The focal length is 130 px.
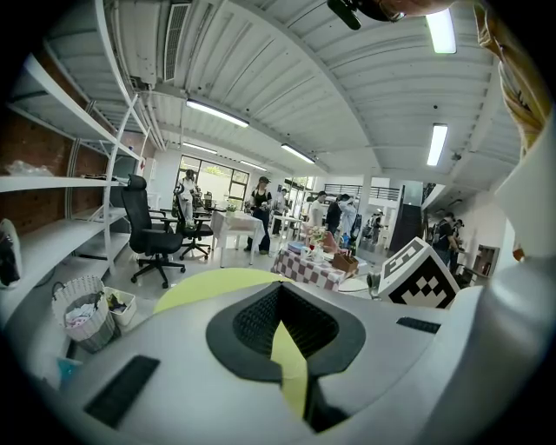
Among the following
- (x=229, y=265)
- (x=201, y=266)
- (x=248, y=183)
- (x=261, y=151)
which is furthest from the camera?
(x=248, y=183)

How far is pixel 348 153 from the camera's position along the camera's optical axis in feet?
10.64

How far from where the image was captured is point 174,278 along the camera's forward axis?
1.30 m

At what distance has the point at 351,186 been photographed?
15.838 ft

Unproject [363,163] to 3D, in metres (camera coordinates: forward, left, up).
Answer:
(3.563, -2.658, 1.748)

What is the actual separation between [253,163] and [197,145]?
225.9 cm

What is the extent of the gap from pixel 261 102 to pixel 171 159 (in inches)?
189.41

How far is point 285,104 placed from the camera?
6.574 feet

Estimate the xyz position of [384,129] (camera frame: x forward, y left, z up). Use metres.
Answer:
(1.867, -2.062, 1.755)

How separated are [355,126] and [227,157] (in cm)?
498.3

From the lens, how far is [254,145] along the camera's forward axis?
4113mm

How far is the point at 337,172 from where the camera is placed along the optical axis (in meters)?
4.55

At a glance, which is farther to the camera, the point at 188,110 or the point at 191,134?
the point at 191,134

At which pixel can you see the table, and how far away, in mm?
[209,288], 427 mm

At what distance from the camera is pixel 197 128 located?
3145 mm

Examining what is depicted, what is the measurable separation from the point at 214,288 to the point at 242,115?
3323 millimetres

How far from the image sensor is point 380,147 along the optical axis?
222.9 cm

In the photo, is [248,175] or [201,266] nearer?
[201,266]
